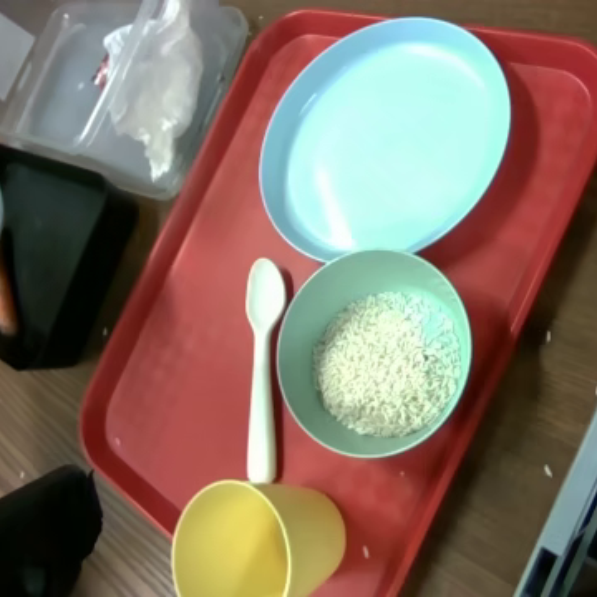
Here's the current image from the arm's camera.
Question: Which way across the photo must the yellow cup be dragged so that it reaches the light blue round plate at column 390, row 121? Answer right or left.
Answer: right

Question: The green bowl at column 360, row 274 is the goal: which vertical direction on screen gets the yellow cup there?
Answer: up

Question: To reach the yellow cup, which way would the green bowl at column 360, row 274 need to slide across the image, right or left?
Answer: left

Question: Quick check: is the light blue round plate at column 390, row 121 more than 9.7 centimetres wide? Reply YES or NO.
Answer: YES

